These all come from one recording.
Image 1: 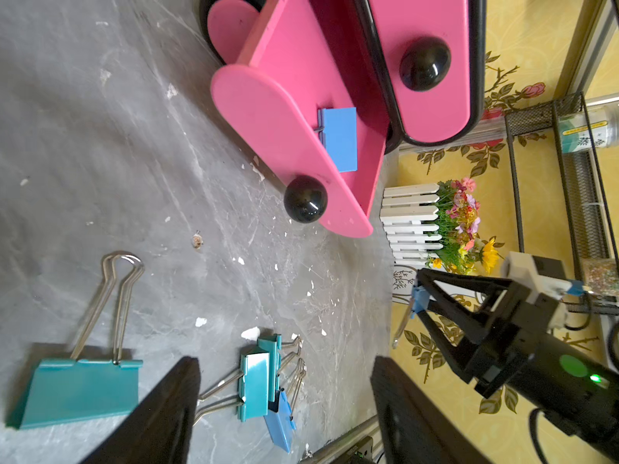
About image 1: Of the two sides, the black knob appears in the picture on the right.
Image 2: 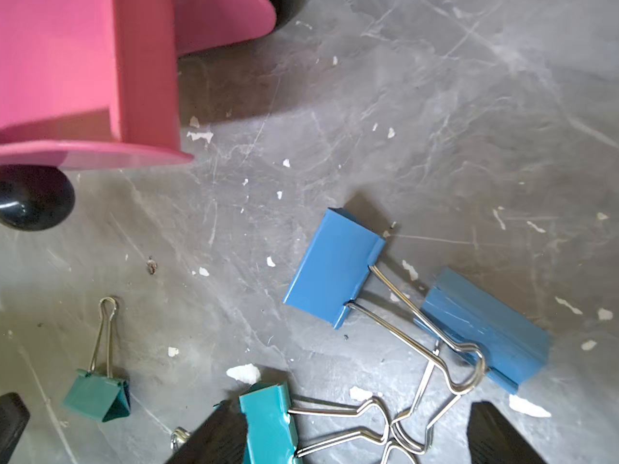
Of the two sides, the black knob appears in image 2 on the left.
